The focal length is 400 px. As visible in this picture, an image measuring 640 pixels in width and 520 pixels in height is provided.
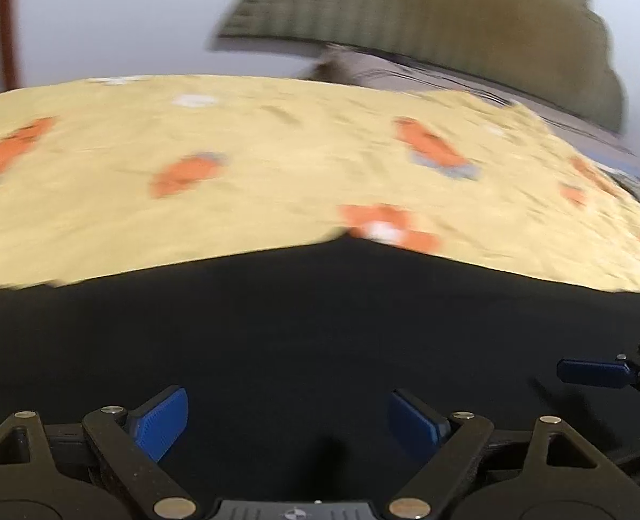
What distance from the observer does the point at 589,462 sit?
0.067m

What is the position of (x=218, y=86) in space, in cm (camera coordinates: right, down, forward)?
(-16.7, -30.0, 62.6)

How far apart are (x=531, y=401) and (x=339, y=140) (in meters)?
0.396

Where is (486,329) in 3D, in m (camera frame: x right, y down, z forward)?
(0.116, 0.046, 0.260)

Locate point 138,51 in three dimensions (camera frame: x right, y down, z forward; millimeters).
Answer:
(-595, -727, 1132)

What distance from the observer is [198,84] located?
62.1 cm

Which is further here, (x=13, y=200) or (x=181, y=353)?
(x=13, y=200)

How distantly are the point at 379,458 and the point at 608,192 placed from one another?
0.862m

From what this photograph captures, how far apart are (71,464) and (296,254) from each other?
0.235 metres

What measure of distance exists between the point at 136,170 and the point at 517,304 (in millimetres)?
375

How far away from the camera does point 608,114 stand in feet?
5.657

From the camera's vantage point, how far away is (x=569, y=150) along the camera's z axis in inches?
35.00

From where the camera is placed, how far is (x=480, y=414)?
0.211 m

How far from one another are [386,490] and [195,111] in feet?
1.702

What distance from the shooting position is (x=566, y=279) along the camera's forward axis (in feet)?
1.242

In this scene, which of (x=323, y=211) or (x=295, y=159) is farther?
(x=295, y=159)

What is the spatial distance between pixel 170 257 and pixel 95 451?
0.751 ft

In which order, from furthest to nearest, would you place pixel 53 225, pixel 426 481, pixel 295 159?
1. pixel 295 159
2. pixel 53 225
3. pixel 426 481

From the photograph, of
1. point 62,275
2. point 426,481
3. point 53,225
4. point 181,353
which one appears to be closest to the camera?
point 426,481

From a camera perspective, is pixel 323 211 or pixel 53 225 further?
pixel 323 211

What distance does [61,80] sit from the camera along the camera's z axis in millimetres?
1099

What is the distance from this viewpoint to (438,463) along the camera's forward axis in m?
0.073

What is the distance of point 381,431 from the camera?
0.207m
